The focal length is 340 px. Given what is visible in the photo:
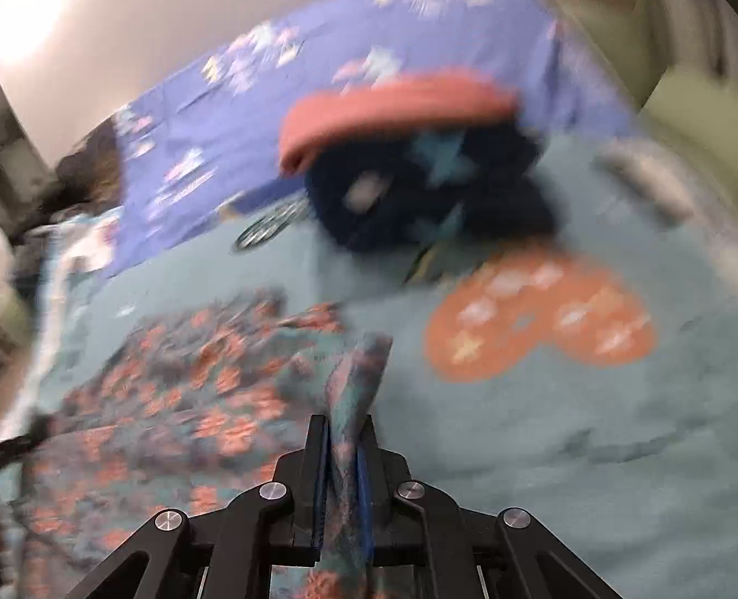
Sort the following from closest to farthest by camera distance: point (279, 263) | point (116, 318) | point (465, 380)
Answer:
1. point (465, 380)
2. point (279, 263)
3. point (116, 318)

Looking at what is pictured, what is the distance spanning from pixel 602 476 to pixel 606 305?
0.11 meters

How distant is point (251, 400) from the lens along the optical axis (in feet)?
0.64

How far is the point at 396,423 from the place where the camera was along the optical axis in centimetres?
16.4

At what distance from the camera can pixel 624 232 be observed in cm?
24.1

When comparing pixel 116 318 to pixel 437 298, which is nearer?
pixel 437 298

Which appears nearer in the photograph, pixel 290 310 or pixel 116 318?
pixel 290 310

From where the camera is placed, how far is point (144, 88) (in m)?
0.93

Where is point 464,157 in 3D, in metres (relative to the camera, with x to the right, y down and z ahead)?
(0.070, -0.105, 0.226)

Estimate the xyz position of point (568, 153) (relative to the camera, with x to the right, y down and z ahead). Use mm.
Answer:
(281, -211, 386)

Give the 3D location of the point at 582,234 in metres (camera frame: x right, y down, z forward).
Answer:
(0.179, -0.059, 0.242)

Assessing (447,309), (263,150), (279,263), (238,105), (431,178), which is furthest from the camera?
(238,105)

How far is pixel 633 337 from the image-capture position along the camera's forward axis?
16.0 centimetres

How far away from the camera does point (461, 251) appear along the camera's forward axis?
24.5 cm

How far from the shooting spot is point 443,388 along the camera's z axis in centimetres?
17.1

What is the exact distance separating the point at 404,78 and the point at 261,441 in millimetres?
298

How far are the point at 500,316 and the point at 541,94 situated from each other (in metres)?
0.69

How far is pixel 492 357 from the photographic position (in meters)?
0.18

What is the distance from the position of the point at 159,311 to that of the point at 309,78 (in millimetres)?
744

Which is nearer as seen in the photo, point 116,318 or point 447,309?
point 447,309

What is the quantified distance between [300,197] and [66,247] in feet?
3.63

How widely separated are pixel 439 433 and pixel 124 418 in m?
0.26

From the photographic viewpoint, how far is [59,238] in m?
0.85
